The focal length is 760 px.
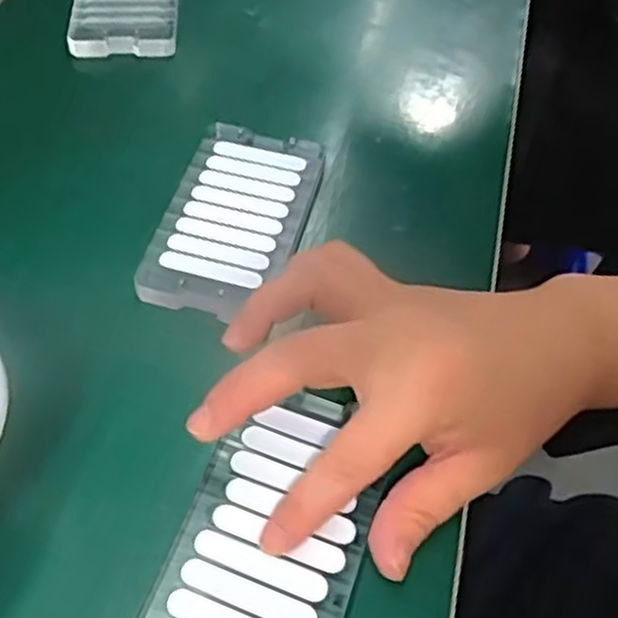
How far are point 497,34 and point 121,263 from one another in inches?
11.35

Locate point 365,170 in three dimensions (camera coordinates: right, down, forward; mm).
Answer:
(29, -74, 416)

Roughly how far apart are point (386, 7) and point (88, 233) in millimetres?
262

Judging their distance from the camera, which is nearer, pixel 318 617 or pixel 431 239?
pixel 318 617

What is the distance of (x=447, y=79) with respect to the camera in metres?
0.475

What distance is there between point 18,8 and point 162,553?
1.265 feet

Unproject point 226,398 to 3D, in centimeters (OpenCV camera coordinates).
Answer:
(-3.0, 3.3, 27.4)

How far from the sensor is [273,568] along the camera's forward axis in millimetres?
278

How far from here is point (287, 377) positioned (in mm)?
275

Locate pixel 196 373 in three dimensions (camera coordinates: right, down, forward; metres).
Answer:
(-0.050, 0.028, 0.329)

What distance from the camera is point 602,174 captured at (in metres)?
0.722

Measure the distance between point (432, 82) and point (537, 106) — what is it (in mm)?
232

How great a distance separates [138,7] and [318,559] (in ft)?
1.203

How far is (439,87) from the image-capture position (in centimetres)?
47.2

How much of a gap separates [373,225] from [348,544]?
174 mm

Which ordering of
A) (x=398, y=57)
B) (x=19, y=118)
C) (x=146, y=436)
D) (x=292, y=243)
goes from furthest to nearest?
(x=398, y=57) > (x=19, y=118) > (x=292, y=243) > (x=146, y=436)

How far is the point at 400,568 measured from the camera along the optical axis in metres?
0.280

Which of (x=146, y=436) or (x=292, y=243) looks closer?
(x=146, y=436)

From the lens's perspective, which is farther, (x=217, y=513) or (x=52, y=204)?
(x=52, y=204)

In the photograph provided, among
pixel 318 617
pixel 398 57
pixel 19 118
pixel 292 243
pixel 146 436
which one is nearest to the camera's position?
pixel 318 617

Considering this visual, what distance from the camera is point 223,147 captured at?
40.5 centimetres

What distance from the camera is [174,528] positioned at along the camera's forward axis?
11.31 inches

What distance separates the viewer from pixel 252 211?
382mm
